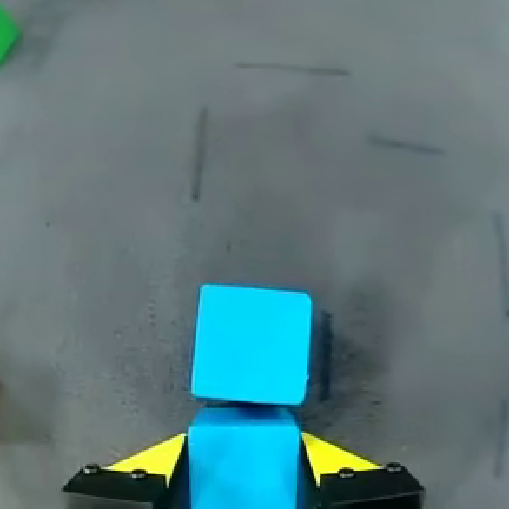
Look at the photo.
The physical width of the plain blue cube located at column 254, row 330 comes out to 30 millimetres.
